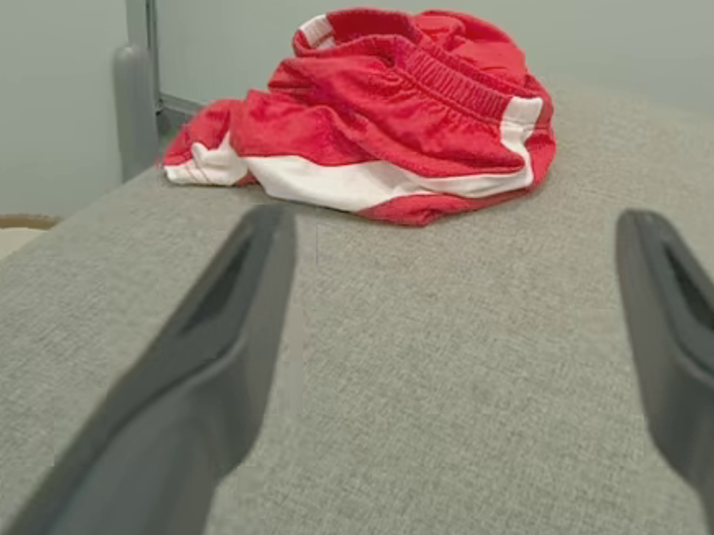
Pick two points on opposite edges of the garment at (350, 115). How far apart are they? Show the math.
Actual span ≈ 18.3 cm
Edge pixels: (198, 112), (550, 121)
Span in the image = √((550 − 198)² + (121 − 112)²) = 352 px
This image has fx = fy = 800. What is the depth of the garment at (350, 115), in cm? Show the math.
Distance from the camera = focal length × actual span / span in the image = 800 × 18.3 / 352 = 41.6 cm
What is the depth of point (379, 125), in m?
0.38
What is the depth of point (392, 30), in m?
0.46
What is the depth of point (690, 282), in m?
0.09
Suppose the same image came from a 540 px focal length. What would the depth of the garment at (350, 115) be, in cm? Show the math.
Distance from the camera = focal length × actual span / span in the image = 540 × 18.3 / 352 = 28.1 cm
